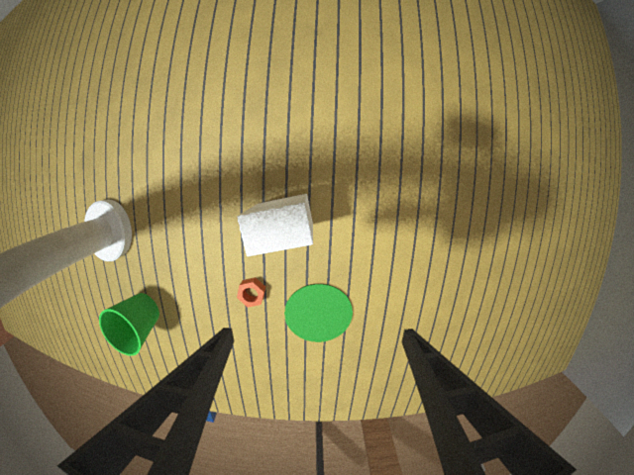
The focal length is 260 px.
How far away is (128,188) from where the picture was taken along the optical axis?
0.298 m

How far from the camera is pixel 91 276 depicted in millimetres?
330

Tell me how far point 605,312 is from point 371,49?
2.415 feet

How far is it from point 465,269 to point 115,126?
0.540 meters

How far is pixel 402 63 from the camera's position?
26.6 cm

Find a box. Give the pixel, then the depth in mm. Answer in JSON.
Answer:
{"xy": [276, 225], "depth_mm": 224}

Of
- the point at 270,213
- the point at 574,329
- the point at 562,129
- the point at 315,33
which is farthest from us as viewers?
the point at 574,329

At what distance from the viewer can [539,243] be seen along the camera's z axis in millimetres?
328

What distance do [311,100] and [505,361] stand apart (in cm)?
56.4

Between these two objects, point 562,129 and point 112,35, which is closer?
point 112,35

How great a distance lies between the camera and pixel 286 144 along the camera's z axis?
291mm

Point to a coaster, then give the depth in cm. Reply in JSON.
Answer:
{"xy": [318, 313], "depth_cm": 34.0}

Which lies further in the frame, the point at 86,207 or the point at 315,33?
the point at 86,207

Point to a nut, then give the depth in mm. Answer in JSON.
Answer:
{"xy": [249, 298], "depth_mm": 330}

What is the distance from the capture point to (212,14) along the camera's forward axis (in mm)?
242

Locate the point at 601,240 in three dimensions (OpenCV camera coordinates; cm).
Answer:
(61.6, 0.7, 33.1)

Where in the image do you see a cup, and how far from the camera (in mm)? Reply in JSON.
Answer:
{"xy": [139, 318], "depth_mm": 285}

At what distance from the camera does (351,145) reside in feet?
0.961

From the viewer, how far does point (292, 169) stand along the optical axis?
29.9cm

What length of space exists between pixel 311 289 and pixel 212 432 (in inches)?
90.31

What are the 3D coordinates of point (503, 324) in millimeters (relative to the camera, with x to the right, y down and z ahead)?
(325, 151, 363)
